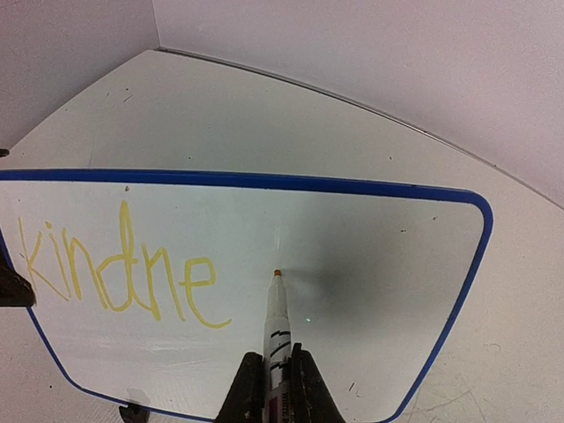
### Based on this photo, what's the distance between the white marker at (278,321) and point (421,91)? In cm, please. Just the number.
49.5

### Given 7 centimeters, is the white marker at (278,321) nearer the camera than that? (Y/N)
N

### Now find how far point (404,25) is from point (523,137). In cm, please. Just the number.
27.8

